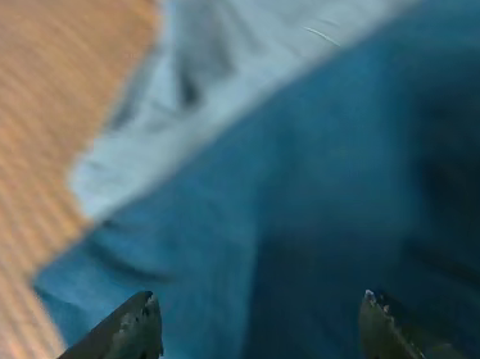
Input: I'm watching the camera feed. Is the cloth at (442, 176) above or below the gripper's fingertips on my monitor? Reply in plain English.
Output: The cloth at (442, 176) appears above the gripper's fingertips in the image.
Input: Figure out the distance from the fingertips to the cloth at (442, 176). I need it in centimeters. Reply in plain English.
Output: Roughly 11.4 cm.
